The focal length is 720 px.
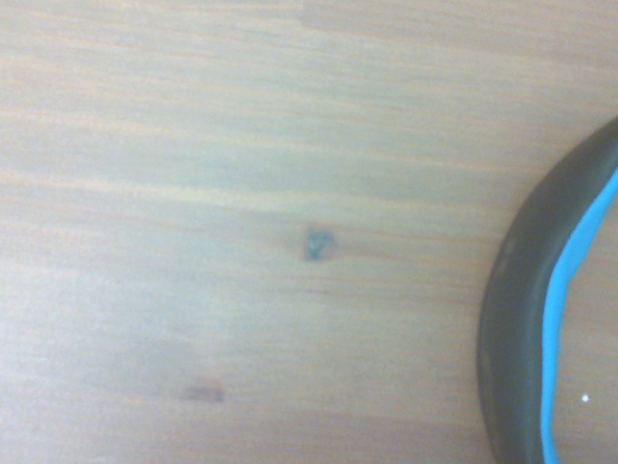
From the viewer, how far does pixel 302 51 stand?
0.179 metres

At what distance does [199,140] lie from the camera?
6.93 inches

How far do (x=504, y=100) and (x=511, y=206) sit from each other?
0.027m

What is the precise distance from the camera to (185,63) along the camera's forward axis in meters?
0.177

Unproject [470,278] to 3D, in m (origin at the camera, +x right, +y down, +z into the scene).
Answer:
(0.040, 0.012, 0.180)

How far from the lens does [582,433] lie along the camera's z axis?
18.0 centimetres

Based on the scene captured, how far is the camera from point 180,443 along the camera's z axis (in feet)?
0.563

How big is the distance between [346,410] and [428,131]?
7.2 cm

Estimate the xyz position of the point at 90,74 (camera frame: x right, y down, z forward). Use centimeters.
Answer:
(-5.2, -3.8, 17.5)

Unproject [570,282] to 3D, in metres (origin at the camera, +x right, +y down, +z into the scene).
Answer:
(0.066, 0.013, 0.182)

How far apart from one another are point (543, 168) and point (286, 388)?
8.4 centimetres

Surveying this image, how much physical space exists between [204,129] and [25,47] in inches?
1.81

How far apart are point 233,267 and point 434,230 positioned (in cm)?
5.1

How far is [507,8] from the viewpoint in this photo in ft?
0.605

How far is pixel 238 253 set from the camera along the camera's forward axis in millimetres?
175

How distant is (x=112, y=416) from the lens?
0.560 ft

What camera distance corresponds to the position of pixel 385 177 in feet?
0.589

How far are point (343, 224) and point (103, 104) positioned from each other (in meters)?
0.065
